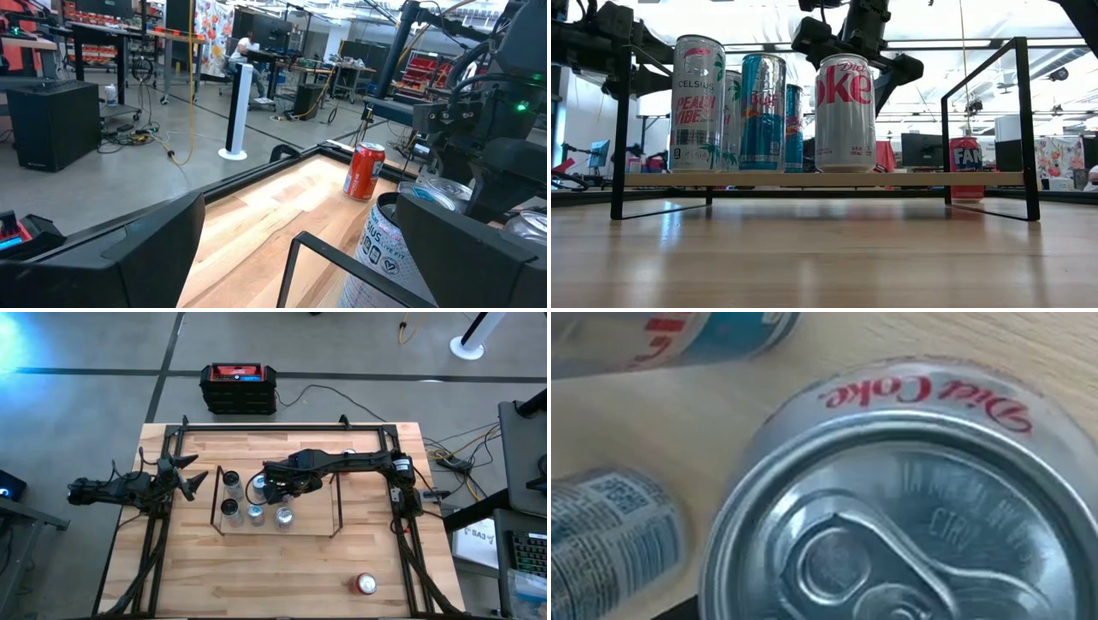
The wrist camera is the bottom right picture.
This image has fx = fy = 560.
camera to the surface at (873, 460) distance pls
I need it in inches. approximately 3.0 inches
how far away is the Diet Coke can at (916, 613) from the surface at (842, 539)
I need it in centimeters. approximately 1.5 centimeters
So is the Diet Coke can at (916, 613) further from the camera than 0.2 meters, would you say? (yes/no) no
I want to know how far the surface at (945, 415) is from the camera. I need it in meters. approximately 0.075 meters
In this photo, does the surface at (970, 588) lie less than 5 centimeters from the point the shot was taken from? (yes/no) no
